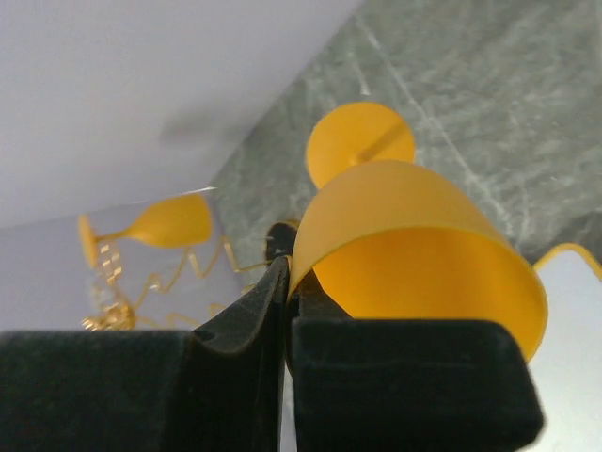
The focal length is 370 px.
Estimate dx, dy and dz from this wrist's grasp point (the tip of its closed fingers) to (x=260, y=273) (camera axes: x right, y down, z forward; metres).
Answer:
(-0.096, 0.087, 0.617)

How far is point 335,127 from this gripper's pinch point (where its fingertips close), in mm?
126

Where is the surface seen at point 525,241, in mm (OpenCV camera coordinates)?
(212, 18, 359)

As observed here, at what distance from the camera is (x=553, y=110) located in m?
0.319

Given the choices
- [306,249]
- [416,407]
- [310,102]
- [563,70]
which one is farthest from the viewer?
[310,102]

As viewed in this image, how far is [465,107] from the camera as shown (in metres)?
0.377

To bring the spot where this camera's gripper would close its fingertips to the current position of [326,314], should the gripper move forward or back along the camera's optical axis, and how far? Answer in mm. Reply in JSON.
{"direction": "back", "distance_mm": 61}

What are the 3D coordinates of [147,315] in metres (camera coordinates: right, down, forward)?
(-0.322, 0.185, 0.737)

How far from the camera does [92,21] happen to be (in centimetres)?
33.2

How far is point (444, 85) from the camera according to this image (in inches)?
15.34

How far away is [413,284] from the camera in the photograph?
17.1 centimetres

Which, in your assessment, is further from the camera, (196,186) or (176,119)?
(196,186)

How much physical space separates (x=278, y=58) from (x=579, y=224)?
400 millimetres

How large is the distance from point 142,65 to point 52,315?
1.629 feet

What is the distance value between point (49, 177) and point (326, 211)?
603mm

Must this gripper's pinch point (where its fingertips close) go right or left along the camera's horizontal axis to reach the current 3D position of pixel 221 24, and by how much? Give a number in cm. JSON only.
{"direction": "left", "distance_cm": 9.1}

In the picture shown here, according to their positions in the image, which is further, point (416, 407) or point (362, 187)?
point (362, 187)

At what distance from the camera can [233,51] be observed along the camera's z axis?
17.77 inches

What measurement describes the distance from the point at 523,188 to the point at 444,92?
0.129m

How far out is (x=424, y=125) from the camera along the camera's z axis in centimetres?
41.6

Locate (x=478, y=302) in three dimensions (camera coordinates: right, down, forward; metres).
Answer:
(0.068, 0.032, 0.148)

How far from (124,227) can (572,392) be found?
77.4 cm

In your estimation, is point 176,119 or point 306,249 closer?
point 306,249

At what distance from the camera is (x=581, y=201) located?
0.317m

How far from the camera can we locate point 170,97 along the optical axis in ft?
1.623

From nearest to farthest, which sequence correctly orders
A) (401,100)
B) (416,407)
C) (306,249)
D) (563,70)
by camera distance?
1. (416,407)
2. (306,249)
3. (563,70)
4. (401,100)

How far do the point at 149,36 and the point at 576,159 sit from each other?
0.421 metres
